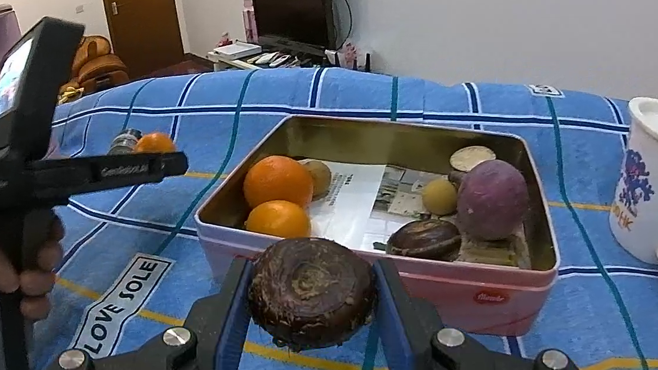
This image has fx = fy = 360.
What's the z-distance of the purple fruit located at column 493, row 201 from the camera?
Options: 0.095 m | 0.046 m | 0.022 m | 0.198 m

0.198 m

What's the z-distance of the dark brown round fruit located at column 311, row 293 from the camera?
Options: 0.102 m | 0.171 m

0.102 m

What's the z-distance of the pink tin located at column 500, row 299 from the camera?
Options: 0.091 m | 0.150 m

0.150 m

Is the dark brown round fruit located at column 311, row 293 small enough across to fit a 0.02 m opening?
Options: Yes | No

No

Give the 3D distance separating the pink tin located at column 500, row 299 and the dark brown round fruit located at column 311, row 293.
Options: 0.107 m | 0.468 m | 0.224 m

0.107 m

